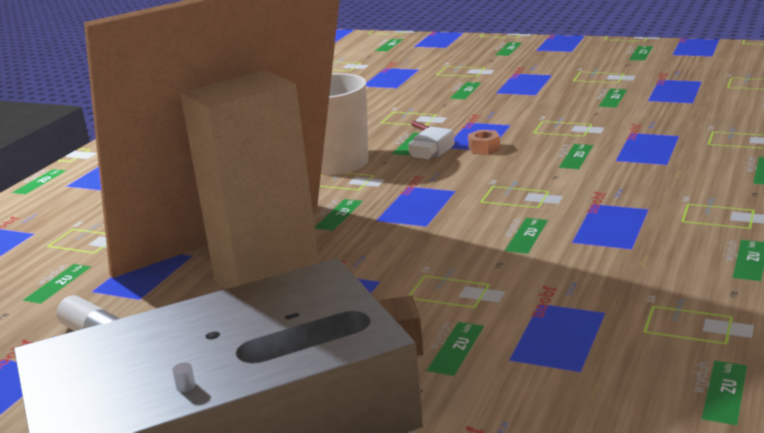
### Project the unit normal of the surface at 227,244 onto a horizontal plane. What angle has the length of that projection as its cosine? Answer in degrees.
1

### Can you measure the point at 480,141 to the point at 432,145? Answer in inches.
1.7

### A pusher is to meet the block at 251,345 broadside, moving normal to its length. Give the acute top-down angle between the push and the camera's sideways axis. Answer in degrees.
69

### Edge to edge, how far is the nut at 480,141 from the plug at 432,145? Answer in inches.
0.6

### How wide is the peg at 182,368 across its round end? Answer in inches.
0.4

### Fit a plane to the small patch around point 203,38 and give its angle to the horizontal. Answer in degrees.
68

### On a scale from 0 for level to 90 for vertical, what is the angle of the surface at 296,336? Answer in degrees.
90

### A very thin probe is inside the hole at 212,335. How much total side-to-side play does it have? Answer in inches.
0.3

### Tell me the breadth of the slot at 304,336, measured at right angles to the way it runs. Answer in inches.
0.9

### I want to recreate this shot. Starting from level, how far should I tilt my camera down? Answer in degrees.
25

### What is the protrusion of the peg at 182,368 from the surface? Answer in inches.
0.4

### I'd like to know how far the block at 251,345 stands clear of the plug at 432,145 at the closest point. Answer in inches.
11.0

